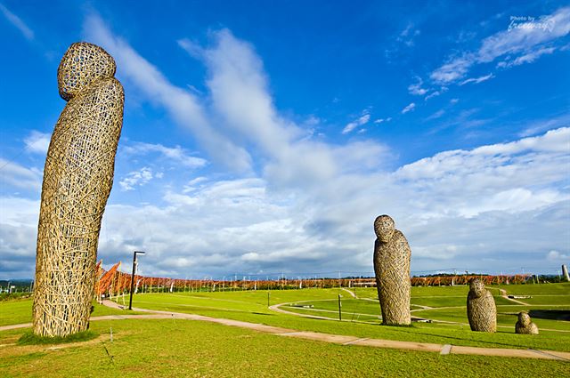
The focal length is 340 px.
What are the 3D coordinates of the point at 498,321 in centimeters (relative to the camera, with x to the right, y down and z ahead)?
(1788, 1112, 2891)

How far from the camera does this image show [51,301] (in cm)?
1032

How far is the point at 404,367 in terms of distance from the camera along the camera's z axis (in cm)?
727

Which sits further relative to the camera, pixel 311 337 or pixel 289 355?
pixel 311 337

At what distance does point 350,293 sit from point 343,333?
57437 millimetres

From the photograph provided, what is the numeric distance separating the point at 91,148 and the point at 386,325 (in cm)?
1497

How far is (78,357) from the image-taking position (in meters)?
8.31

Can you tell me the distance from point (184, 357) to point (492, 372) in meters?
6.77

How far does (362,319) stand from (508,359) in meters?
22.3

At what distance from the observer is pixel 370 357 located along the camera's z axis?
824 centimetres

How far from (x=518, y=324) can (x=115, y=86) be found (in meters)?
20.4

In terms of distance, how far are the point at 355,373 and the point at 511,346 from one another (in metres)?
6.33

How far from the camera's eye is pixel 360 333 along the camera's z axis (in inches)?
491

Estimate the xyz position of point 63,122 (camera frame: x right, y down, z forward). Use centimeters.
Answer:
(-727, -219, 1133)

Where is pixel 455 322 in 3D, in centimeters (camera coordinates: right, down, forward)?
(1344, 1053, 2717)

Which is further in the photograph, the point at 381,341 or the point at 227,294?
the point at 227,294

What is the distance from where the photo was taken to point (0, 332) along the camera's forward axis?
13.0m

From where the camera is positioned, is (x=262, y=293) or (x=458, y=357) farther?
(x=262, y=293)

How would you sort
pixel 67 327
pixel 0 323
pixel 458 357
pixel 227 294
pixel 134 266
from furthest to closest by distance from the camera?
pixel 227 294, pixel 134 266, pixel 0 323, pixel 67 327, pixel 458 357

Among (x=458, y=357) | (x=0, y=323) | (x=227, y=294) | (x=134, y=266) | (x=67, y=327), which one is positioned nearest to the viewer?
(x=458, y=357)

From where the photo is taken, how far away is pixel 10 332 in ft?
42.5

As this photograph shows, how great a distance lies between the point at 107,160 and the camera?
452 inches

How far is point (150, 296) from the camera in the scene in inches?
1730
